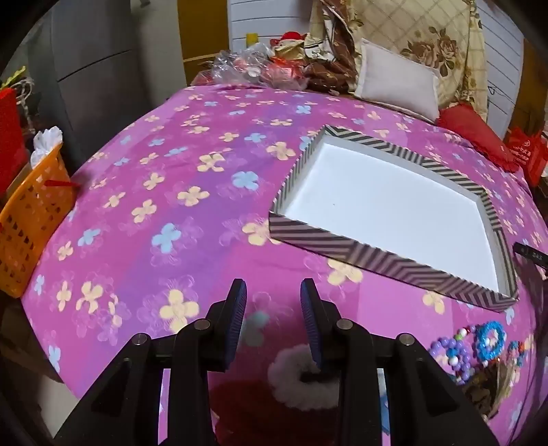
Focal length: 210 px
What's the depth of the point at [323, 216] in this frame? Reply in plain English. From the lens, the point at [323, 216] is about 239 mm away.
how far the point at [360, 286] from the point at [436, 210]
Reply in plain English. Measured point to point, the point at [360, 286] and the point at [436, 210] are 198 mm apart.
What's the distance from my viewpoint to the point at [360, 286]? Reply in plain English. Seen from the camera, the point at [360, 286] lies at a depth of 181 mm.
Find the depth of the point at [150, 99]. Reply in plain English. The range from the camera to the point at [150, 99] is 1165 mm.
